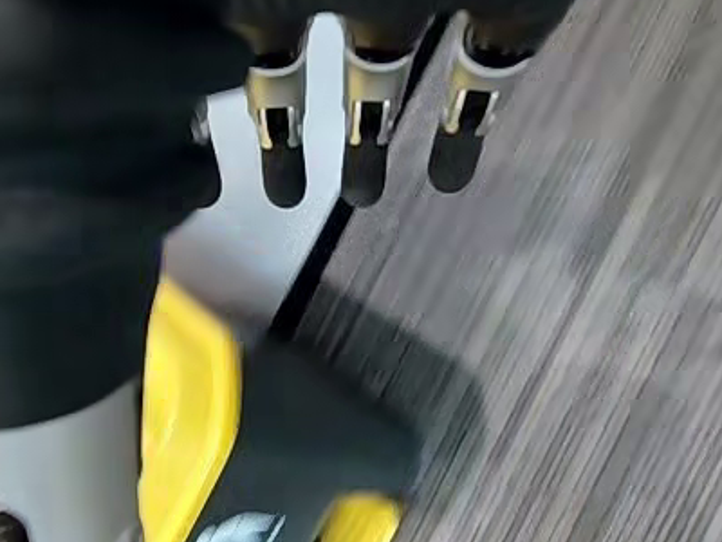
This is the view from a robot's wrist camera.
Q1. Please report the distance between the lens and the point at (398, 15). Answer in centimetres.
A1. 6.5

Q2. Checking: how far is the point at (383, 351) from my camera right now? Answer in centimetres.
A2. 74.0

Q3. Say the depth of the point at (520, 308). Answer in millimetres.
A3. 685

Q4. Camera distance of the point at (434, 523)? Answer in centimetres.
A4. 63.4

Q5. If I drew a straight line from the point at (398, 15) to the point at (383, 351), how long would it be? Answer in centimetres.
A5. 68.8

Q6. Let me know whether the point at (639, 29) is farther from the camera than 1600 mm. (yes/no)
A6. No

